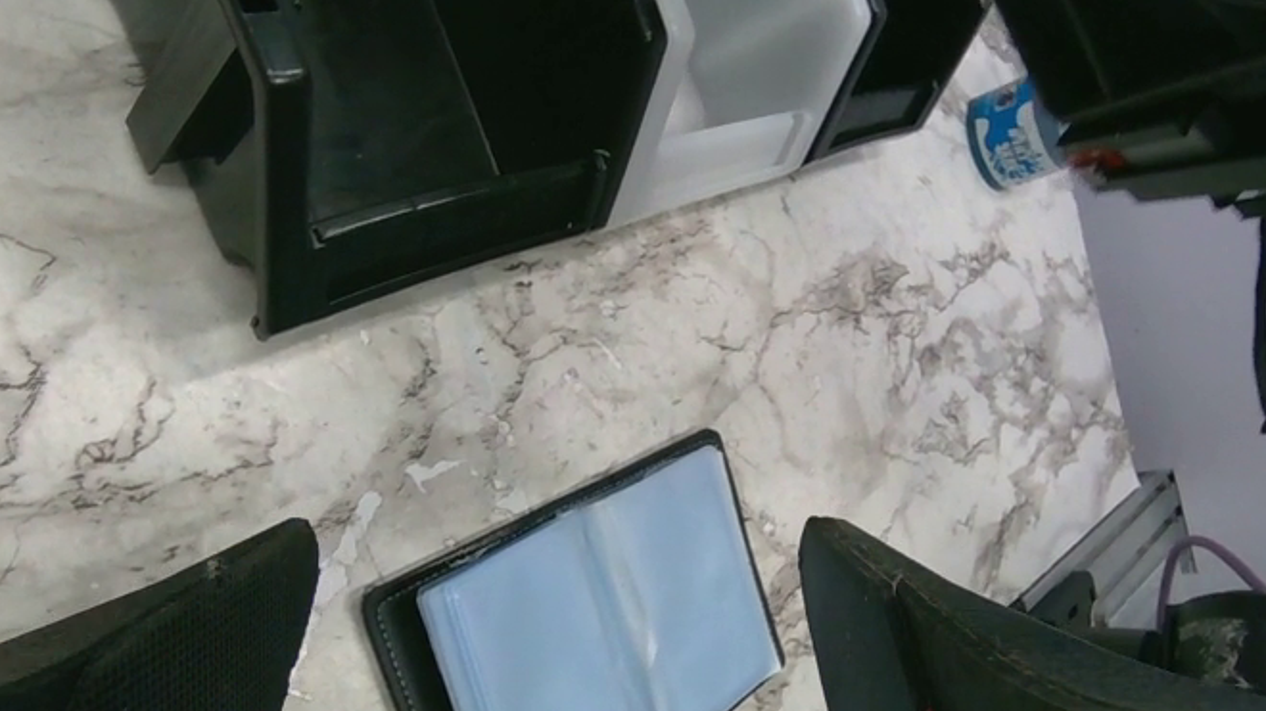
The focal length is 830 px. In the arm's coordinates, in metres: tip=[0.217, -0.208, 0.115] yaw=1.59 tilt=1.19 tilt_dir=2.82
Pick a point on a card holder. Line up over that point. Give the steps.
Card holder: pixel (622, 604)
Going straight down, the gripper lands at: (321, 557)
Error right in the picture ≈ 0.102 m
Error up in the picture ≈ -0.013 m
Picture right, in the arm's axes = (cos(yaw), sin(yaw)) = (cos(1.59), sin(1.59)) = (-0.019, 1.000)
Picture up, in the arm's axes = (-sin(yaw), cos(yaw)) = (-1.000, -0.019)
Move = error right × picture right + error up × picture up = 0.102 × (-0.019, 1.000) + (-0.013) × (-1.000, -0.019) = (0.011, 0.102) m
Target = tip + move = (0.217, -0.208) + (0.011, 0.102) = (0.228, -0.106) m
Distance to move = √(0.011² + 0.102²) = 0.103 m
Lined up before moving (within 0.02 m)? 0.103 ≥ 0.02, so no
